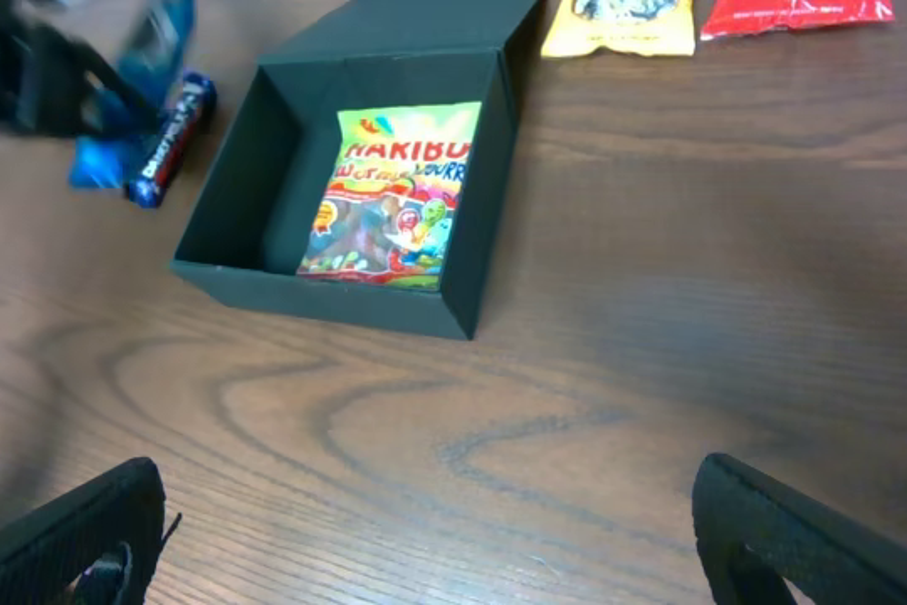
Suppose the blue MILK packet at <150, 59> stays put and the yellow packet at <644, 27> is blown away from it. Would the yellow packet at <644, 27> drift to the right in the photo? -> Yes.
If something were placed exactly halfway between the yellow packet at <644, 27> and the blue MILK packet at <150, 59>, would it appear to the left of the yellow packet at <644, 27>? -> Yes.
